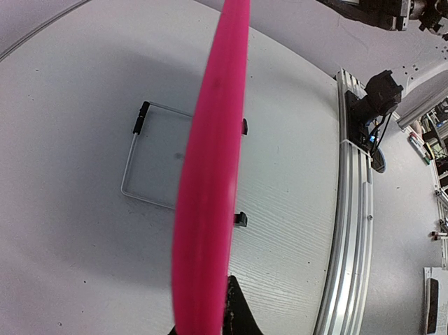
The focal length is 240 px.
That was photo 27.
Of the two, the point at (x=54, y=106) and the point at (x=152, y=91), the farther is the point at (x=152, y=91).
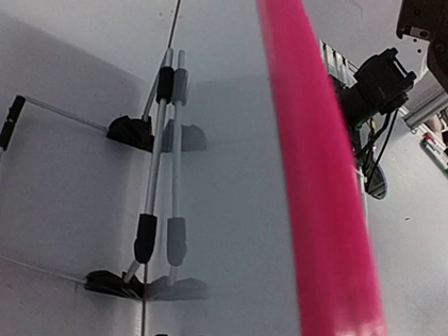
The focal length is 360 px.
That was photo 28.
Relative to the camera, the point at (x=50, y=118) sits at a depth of 0.330 metres.
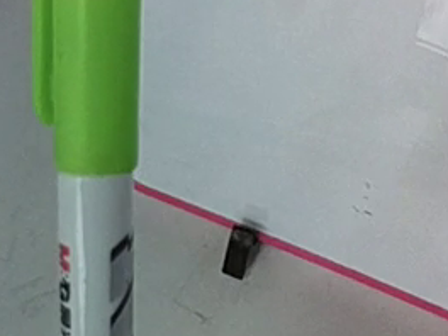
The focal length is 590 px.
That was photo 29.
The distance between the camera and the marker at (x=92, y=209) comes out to 0.070 metres.
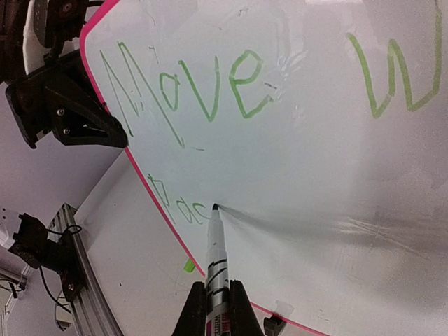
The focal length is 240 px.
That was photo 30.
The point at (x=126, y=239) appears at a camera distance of 0.413 metres.
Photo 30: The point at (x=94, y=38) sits 0.115 metres from the camera.
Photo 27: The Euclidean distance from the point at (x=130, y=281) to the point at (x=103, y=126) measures 0.216 metres.
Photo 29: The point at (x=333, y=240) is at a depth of 0.318 metres.
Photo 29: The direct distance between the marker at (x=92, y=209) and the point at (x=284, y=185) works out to 0.245 metres.
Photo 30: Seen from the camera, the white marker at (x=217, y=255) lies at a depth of 0.106 metres.
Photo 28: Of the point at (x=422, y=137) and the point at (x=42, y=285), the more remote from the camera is the point at (x=422, y=137).
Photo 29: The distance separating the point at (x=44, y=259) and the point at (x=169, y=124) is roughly 0.120 metres.
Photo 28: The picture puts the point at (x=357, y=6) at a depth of 0.638 metres.
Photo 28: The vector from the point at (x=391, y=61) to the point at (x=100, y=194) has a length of 0.461 metres.
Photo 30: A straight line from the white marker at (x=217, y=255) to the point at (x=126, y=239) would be 0.363 metres long.
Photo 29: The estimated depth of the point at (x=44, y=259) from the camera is 0.351 metres.
